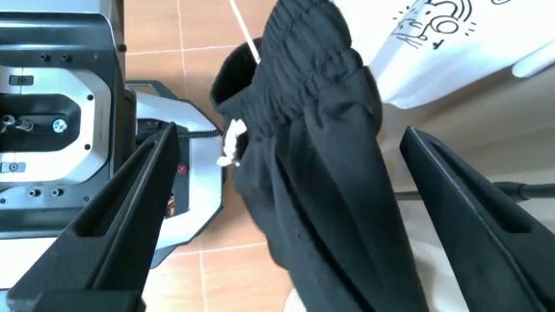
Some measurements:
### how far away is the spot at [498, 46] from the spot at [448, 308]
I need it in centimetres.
87.0cm

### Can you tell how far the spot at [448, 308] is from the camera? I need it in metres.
1.084m

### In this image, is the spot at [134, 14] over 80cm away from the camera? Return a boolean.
true

